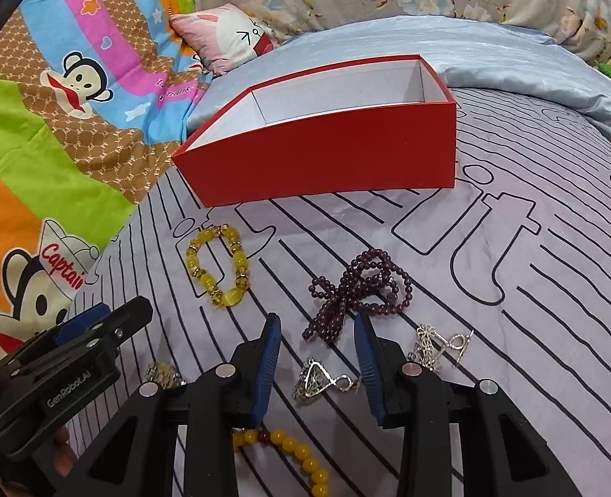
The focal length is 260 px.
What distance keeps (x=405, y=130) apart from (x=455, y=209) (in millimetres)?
61

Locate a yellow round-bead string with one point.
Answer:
(298, 458)

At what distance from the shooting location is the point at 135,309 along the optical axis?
0.436ft

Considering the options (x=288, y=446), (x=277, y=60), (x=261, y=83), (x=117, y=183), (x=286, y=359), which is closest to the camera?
(x=288, y=446)

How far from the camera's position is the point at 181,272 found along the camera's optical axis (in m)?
0.20

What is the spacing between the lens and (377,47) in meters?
0.42

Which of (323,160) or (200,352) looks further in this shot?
(323,160)

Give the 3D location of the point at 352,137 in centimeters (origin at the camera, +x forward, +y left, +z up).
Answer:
(15.4, -2.9, 7.0)

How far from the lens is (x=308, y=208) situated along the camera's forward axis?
0.20m

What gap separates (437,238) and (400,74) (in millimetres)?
229

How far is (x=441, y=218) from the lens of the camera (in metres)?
0.15

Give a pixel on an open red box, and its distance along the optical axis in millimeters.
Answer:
(324,154), 170 millimeters

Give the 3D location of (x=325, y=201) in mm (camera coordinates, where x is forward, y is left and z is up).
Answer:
(194, -15, 35)

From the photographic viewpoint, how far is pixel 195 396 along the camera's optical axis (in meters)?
0.06

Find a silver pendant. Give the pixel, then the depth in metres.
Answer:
[320, 380], 0.116 metres

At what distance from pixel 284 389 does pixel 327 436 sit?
33 millimetres

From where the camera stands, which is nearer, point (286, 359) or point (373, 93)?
point (286, 359)

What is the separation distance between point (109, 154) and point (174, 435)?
0.48 m

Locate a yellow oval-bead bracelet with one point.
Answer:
(218, 264)

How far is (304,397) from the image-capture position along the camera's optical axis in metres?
0.11

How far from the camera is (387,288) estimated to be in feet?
0.45
